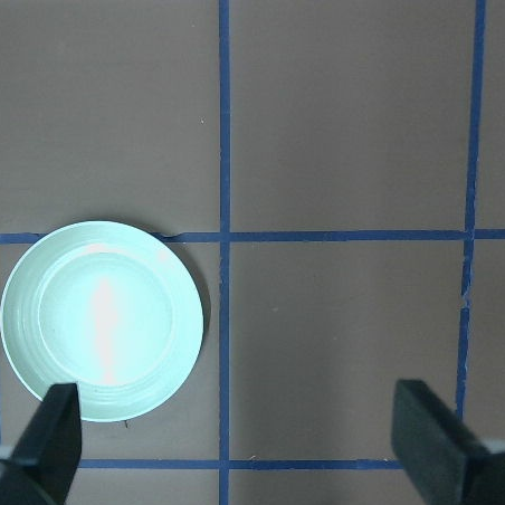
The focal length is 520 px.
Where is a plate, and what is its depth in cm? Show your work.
Location: (101, 306)
Edges: (9, 277), (195, 363)
Span in the image = sqrt((195 - 9)^2 + (363 - 277)^2) = 205 px
Real span: about 19.9 cm
Distance = focal length * real span / span in the image = 520 * 19.9 / 205 = 50.5 cm
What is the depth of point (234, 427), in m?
0.54
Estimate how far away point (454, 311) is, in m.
0.52
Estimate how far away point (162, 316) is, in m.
0.52
